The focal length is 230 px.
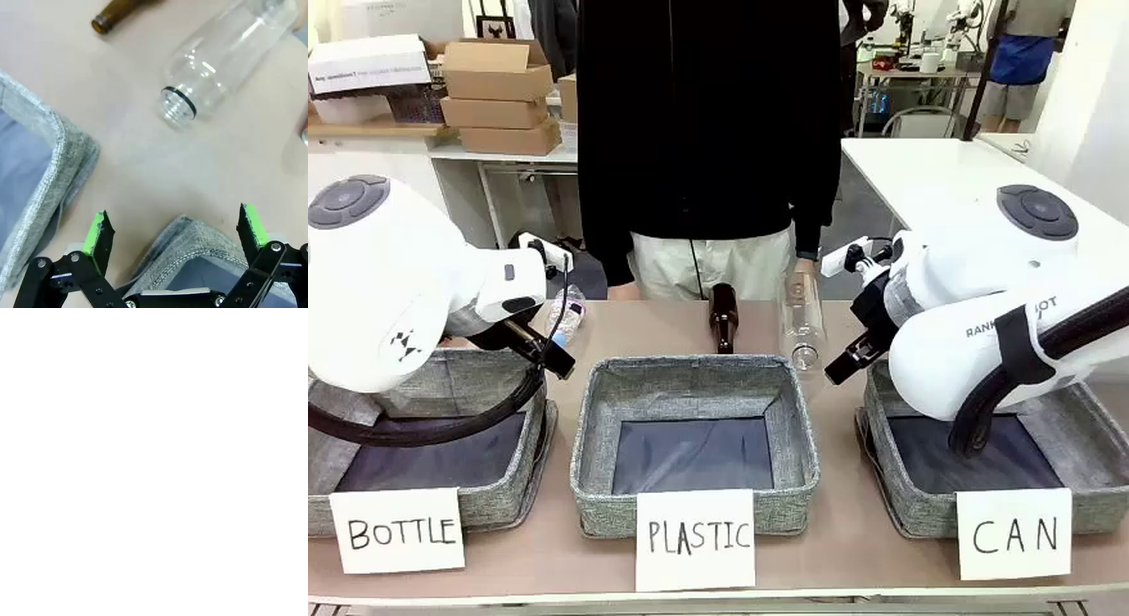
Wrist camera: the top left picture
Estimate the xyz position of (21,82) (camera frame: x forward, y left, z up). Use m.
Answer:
(0.254, 0.167, 0.090)

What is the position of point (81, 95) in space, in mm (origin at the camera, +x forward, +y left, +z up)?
(258, 85, 68)

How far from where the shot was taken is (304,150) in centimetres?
27.1

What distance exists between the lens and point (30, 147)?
0.240 m

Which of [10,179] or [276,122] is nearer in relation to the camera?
[10,179]

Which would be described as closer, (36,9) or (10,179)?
(10,179)

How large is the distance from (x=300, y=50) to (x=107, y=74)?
0.291 meters

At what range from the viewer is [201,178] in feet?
0.842

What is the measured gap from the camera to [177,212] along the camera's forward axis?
250mm

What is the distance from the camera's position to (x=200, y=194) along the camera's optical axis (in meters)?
0.254

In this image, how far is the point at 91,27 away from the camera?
26.9cm

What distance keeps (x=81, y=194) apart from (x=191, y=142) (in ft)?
0.441

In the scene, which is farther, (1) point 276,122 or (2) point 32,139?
(1) point 276,122

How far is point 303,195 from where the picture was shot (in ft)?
0.866

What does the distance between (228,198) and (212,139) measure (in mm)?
72

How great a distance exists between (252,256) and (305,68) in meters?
0.316

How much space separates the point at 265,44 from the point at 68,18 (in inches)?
10.78

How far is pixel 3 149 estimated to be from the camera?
23.8cm

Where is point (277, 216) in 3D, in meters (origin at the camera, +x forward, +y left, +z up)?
(0.258, -0.154, -0.078)

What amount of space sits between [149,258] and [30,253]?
12.6 cm

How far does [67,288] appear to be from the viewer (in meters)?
0.090
